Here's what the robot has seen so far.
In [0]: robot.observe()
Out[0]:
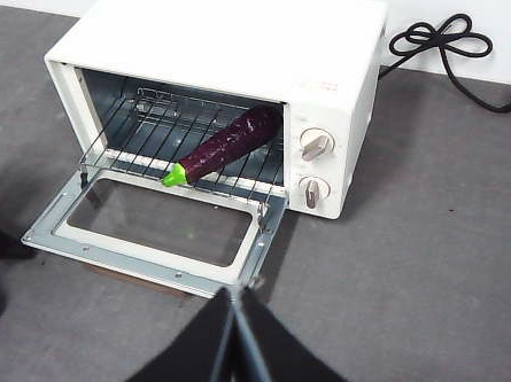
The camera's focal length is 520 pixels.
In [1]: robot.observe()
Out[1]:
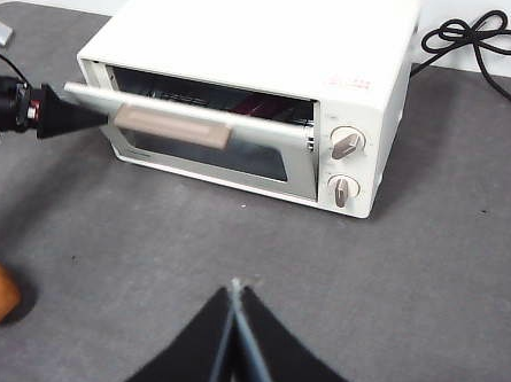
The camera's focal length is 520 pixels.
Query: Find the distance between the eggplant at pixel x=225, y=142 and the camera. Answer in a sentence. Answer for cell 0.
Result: Its depth is about 613 mm.
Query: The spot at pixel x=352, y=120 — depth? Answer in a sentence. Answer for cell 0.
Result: The camera is 524 mm from the spot at pixel x=352, y=120.
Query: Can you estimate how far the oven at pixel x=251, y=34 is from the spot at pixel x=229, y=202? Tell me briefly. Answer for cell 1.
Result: Just about 222 mm.
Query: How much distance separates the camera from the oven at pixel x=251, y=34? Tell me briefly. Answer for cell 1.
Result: Around 604 mm.
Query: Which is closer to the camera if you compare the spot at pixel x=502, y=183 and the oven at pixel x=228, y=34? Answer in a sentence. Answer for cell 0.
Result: Pretty sure it's the oven at pixel x=228, y=34.
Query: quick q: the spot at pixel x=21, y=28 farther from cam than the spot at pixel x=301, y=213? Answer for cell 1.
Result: yes
